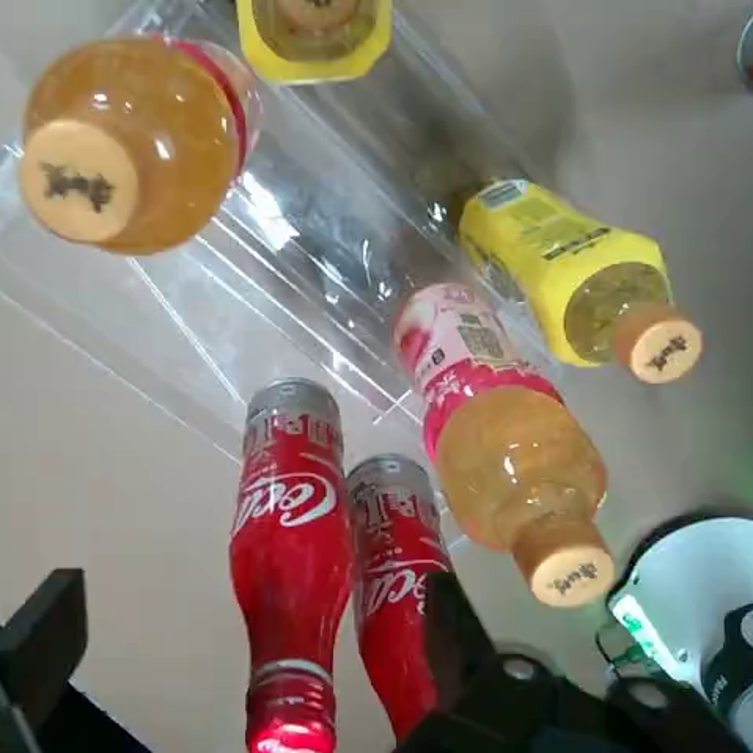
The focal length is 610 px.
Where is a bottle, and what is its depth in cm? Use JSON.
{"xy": [140, 124], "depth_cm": 16.1}
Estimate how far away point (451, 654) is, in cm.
11.3
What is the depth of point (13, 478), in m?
0.56
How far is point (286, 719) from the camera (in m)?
0.18
